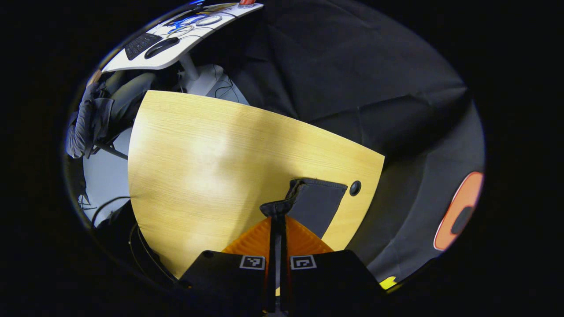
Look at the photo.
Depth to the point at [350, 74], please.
41.3 cm
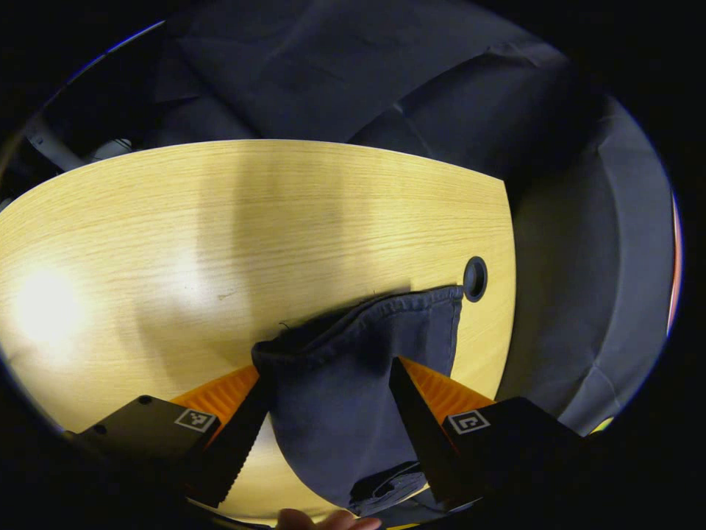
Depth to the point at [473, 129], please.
34.7 cm
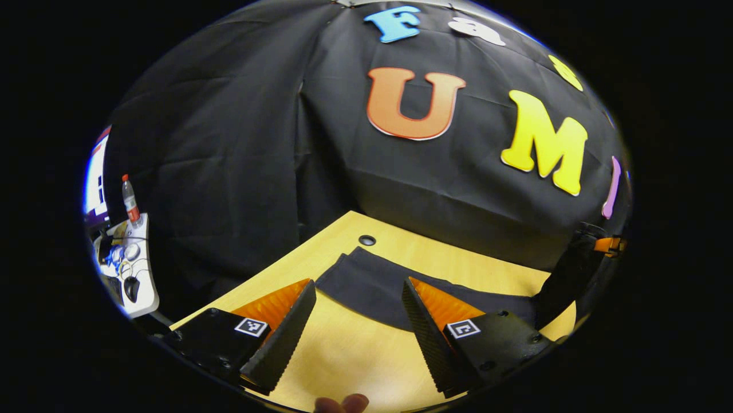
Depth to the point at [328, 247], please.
50.0 cm
